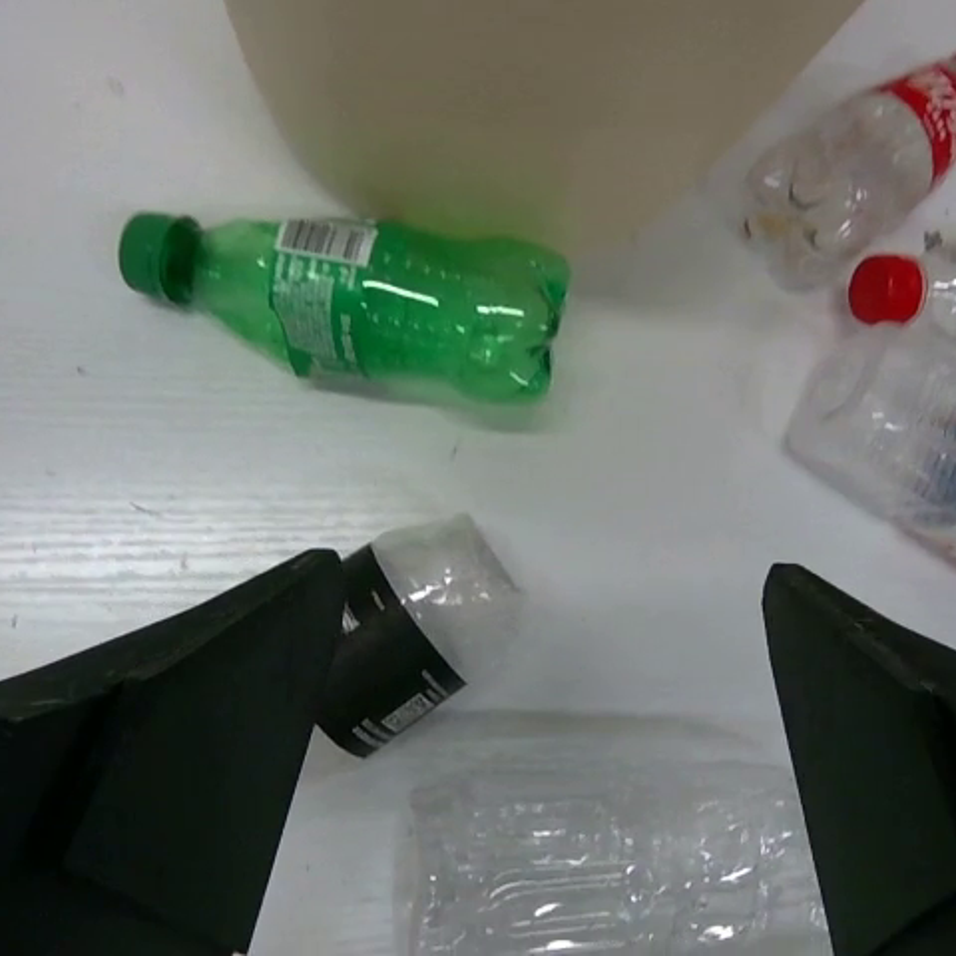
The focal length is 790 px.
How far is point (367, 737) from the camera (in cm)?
24.5
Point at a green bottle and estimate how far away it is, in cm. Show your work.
Location: (375, 299)
Edge pixels: (120, 268), (557, 327)
Size in pixels = sqrt((557 - 120)^2 + (327 - 268)^2) = 441 px
Actual size: about 15.4 cm
Depth = focal length * actual size / size in pixels = 790 * 15.4 / 441 = 27.6 cm
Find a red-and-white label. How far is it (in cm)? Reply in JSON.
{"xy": [933, 90], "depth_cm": 33.8}
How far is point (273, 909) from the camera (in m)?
0.277
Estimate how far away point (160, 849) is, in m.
0.086
